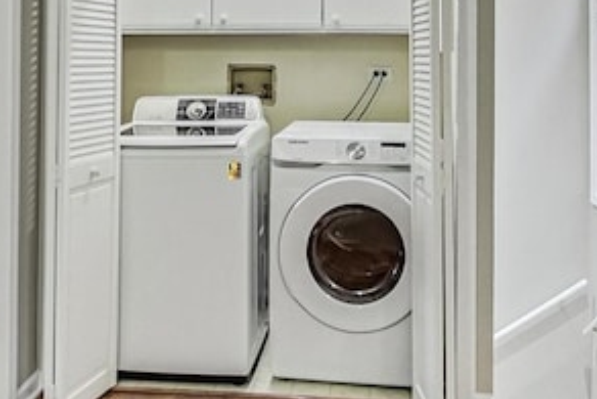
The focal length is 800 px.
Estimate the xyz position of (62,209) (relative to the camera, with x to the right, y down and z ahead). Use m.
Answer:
(-0.81, 0.03, 2.73)

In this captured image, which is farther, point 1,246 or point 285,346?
point 285,346

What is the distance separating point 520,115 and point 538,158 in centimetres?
27

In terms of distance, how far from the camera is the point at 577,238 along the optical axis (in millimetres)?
4846

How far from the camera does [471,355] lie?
2.97 m

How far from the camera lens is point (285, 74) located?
3981 mm

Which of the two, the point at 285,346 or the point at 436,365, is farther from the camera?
the point at 285,346

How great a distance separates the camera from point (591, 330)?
425cm

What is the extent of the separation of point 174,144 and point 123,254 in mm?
481

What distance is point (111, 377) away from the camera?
124 inches

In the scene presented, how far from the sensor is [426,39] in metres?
2.70

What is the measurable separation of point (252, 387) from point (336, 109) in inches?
57.0

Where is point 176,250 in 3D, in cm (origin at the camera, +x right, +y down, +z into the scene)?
(-48, 20, 318)

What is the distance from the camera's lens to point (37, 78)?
2.89m

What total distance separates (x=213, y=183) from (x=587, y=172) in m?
2.58

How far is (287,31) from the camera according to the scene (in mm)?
3707

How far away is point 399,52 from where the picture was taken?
394 cm

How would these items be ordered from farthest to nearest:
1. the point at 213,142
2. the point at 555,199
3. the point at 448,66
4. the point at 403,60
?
the point at 555,199 > the point at 403,60 > the point at 213,142 > the point at 448,66

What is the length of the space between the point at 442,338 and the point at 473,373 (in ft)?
1.39

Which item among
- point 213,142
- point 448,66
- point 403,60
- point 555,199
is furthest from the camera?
point 555,199

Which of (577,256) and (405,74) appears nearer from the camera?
(405,74)

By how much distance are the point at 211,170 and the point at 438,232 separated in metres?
0.97

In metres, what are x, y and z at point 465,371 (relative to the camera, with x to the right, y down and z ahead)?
(0.59, 0.60, 2.98)
